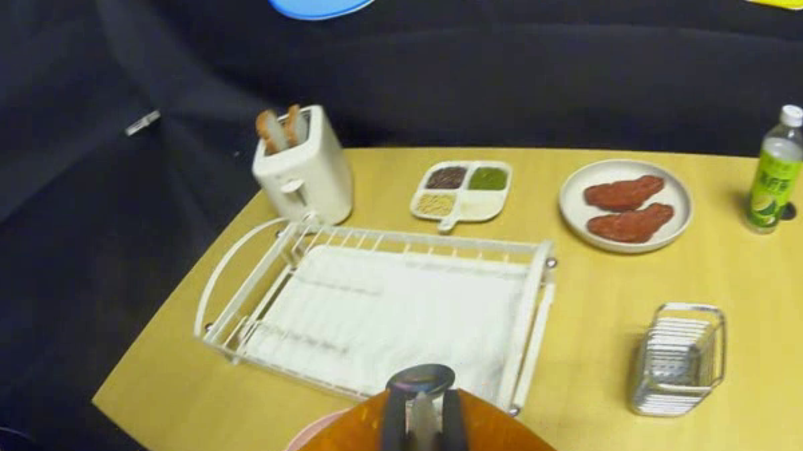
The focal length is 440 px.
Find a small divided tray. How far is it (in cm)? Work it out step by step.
Pixel: (462, 193)
Endpoints: (412, 196), (507, 196)
Apparent size = 507 - 412 = 95 px
Real size ≈ 16.1 cm
Depth = focal length * real size / apparent size = 440 * 16.1 / 95 = 74.6 cm
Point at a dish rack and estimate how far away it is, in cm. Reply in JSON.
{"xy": [378, 311], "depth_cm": 55.9}
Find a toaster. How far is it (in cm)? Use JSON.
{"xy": [304, 171], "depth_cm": 64.0}
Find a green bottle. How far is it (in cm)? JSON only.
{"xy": [775, 175], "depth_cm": 45.3}
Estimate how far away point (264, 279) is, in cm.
65.5
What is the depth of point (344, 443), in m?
0.103
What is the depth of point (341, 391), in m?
0.464
